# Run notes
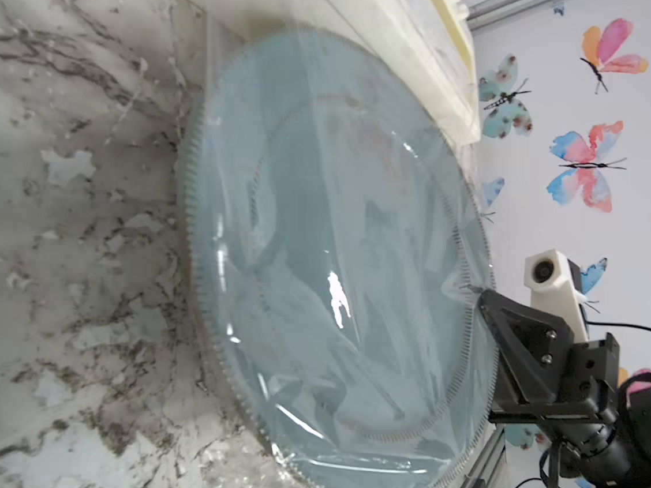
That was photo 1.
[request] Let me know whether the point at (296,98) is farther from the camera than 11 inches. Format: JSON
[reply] {"result": false}
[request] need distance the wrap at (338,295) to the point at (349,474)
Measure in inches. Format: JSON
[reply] {"result_in": 2.6}
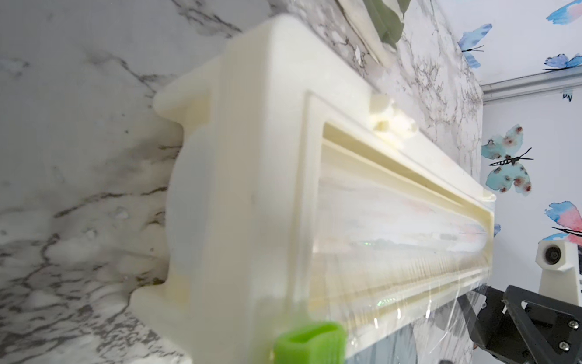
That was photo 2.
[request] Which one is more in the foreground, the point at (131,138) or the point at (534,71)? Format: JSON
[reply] {"result": "point at (131,138)"}
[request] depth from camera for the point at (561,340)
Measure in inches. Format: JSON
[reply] {"result_in": 8.2}
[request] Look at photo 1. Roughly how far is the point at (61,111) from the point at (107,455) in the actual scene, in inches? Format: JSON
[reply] {"result_in": 4.3}
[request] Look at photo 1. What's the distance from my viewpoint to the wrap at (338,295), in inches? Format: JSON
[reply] {"result_in": 6.4}
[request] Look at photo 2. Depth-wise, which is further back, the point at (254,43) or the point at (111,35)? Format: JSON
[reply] {"result": "point at (111,35)"}
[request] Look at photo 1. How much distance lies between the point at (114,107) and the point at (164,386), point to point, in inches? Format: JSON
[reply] {"result_in": 3.9}
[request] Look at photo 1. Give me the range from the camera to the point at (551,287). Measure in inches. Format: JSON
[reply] {"result_in": 11.4}
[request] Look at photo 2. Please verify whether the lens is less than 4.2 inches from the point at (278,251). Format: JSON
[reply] {"result": true}
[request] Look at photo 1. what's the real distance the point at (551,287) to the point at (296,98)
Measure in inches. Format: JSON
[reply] {"result_in": 9.7}
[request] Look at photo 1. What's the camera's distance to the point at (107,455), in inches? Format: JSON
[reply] {"result_in": 5.5}
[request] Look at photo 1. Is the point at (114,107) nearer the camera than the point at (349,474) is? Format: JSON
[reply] {"result": false}
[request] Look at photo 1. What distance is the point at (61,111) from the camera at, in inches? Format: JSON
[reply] {"result_in": 5.9}
